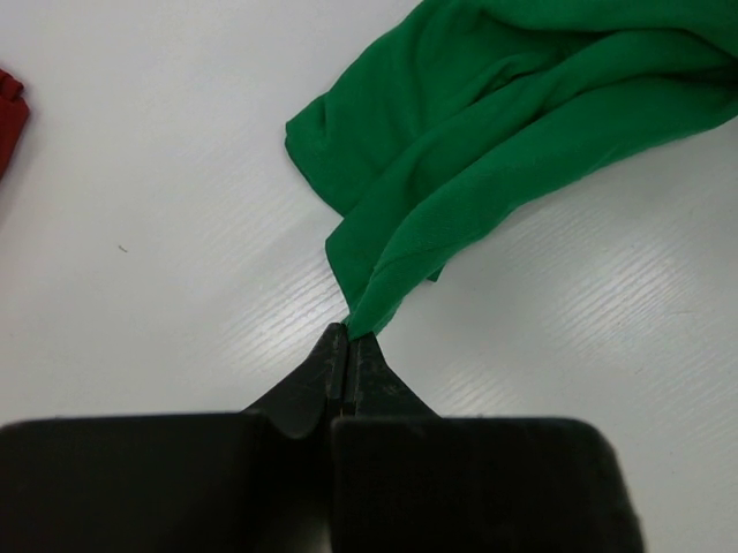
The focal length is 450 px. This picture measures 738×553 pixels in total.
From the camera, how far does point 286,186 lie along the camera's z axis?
0.268m

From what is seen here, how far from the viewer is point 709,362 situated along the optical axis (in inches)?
9.98

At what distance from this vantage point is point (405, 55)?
0.237 meters

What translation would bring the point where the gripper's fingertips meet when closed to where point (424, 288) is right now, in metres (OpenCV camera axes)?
(0.037, -0.013, 0.115)

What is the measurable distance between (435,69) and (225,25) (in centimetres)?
13.0

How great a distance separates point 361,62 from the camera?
0.243 meters

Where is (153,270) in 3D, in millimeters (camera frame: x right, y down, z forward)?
(-135, -8, 277)

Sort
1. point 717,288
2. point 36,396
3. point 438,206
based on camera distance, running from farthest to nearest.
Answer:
point 36,396 > point 717,288 > point 438,206

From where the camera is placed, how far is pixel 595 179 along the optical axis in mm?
254

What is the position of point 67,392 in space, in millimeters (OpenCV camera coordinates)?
(-194, 70, 285)

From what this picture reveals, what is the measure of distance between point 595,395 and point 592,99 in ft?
0.529

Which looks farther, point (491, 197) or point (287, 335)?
point (287, 335)

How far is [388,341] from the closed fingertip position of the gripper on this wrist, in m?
0.119

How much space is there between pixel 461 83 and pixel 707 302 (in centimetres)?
18.5

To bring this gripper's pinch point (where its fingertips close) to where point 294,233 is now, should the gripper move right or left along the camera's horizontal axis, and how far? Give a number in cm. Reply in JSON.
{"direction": "left", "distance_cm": 4.0}

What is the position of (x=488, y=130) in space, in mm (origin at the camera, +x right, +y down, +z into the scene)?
(60, -78, 231)

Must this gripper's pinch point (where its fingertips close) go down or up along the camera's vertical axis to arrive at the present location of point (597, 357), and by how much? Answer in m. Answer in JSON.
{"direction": "down", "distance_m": 0.027}

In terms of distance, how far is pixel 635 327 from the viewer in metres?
0.256

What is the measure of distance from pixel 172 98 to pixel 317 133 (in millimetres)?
96

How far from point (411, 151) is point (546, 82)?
0.241ft

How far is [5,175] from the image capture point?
11.09 inches

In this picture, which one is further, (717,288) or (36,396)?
(36,396)

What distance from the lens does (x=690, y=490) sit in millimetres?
257

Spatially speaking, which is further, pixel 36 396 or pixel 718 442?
pixel 36 396

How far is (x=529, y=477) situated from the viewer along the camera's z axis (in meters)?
0.031

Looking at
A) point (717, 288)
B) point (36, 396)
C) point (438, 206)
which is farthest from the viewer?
point (36, 396)

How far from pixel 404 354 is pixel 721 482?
195mm
